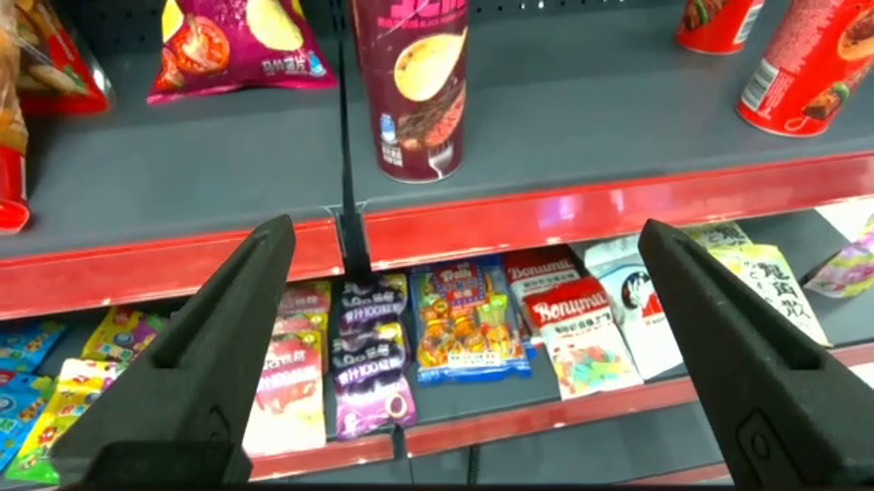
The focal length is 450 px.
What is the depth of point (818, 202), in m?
0.351
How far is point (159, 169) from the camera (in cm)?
34.0
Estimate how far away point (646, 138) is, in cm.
35.2
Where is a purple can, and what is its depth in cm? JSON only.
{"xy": [411, 32], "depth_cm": 24.6}
